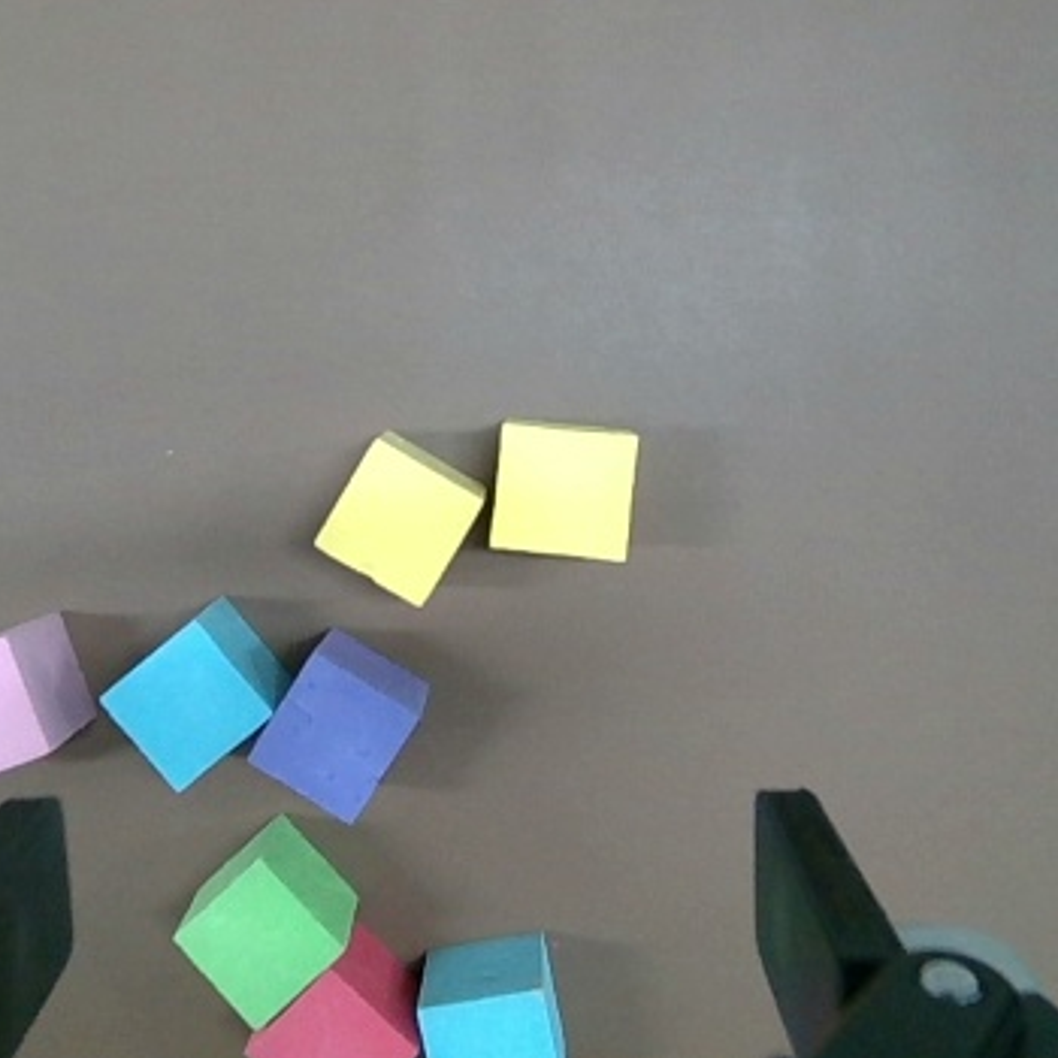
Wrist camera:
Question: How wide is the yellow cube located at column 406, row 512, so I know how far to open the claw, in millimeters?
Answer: approx. 58 mm

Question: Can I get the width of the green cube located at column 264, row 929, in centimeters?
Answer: approx. 7.7 cm

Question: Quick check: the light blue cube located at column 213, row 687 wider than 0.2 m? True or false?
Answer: false

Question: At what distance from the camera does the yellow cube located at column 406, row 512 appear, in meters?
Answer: approx. 0.543 m

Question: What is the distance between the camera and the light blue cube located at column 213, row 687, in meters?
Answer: approx. 0.548 m

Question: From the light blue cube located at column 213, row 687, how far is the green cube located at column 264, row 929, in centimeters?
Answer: approx. 11.8 cm

